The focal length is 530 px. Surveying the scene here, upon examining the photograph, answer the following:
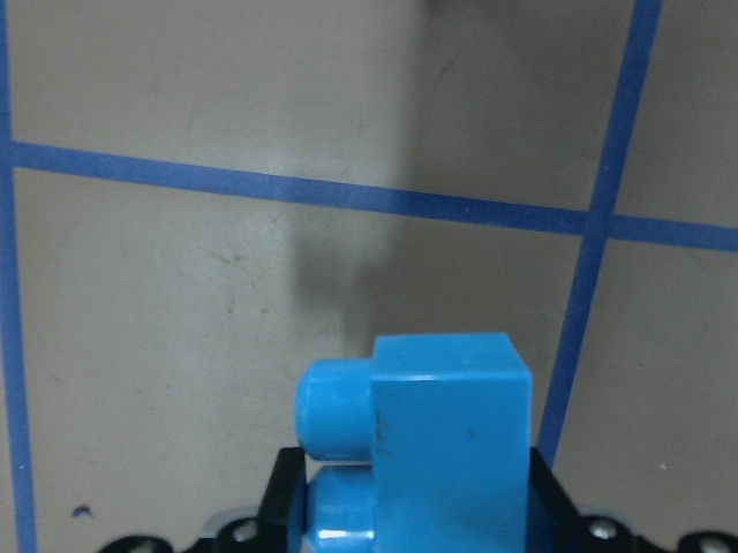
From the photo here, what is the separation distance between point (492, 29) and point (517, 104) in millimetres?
28

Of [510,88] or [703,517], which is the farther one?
[703,517]

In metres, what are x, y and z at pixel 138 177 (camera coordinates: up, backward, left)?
(0.040, -0.212, 0.092)

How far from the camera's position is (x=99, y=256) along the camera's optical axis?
22.1 cm

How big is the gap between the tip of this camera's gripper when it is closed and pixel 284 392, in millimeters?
93

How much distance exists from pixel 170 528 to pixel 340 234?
0.545 feet

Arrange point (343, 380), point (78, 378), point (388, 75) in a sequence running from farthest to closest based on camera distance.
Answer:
point (78, 378)
point (388, 75)
point (343, 380)

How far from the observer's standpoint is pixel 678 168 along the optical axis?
21.1 cm

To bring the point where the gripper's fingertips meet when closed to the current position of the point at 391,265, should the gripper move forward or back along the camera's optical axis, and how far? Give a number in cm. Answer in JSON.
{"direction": "forward", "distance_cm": 6.2}

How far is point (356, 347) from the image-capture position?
232 millimetres

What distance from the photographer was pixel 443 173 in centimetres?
21.1

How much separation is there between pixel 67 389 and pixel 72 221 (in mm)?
76

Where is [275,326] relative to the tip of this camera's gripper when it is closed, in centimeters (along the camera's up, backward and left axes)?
(3.7, -6.9, 5.4)

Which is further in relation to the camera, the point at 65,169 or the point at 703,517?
the point at 703,517

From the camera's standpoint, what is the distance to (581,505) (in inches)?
9.91

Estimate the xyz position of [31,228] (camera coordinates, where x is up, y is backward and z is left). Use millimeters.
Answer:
(20, -218, 139)

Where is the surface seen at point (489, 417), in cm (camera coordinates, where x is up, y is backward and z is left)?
(-3.2, -12.2, -2.7)

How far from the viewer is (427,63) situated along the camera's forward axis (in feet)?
0.657

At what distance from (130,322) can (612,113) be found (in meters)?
0.213

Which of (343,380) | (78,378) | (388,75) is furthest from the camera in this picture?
(78,378)

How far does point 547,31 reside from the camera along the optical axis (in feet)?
0.645

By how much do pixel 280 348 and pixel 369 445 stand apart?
104 millimetres

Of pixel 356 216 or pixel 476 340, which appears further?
pixel 356 216

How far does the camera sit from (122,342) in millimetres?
231

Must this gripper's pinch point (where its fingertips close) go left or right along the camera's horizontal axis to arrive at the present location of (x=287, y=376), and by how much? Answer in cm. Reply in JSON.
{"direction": "left", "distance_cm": 5.0}

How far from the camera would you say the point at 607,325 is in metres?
0.229

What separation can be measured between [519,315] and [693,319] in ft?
0.244
